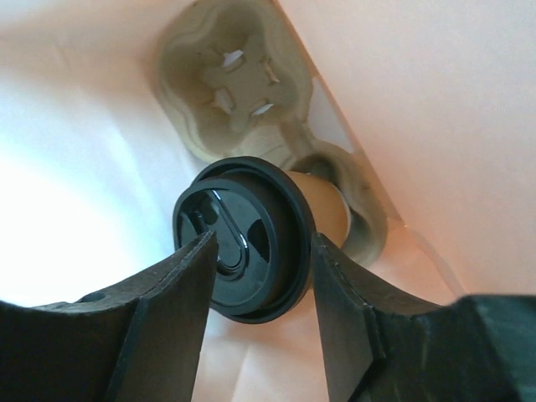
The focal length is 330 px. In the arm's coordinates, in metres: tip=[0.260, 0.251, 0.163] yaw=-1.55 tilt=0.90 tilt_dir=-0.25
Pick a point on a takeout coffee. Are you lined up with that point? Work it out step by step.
Takeout coffee: pixel (251, 222)
Going straight down, the gripper lands at: (245, 231)
Offset right in the image ≈ 0.003 m
Offset up in the image ≈ 0.005 m
Image right, in the arm's axes = (cos(yaw), sin(yaw)) = (cos(-1.55), sin(-1.55)) = (0.021, -1.000)
Image up, in the arm's axes = (-sin(yaw), cos(yaw)) = (1.000, 0.021)
Move = offset right * image right + offset up * image up = 0.003 * (0.021, -1.000) + 0.005 * (1.000, 0.021) = (0.005, -0.003) m
Target = tip + move = (0.260, 0.251) + (0.005, -0.003) = (0.265, 0.248) m
Distance to move = sqrt(0.005^2 + (-0.003)^2) = 0.006 m
Lined up (within 0.02 m)? 0.006 < 0.02, so yes
